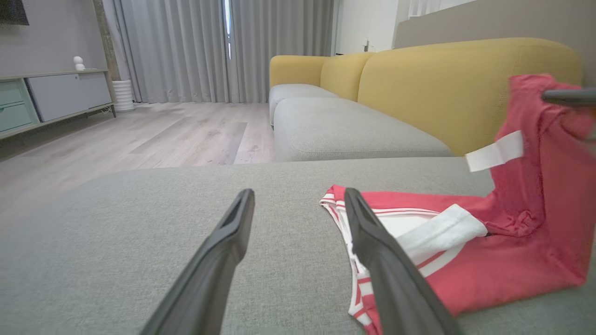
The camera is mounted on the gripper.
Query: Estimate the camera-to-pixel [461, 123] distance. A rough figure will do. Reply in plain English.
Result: Maybe 75 centimeters.
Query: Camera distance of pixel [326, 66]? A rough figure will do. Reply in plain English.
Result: About 247 centimeters.
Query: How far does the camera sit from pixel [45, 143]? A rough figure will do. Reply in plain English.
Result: Roughly 165 centimeters.
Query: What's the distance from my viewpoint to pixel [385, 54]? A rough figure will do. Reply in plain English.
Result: Its depth is about 133 centimeters.
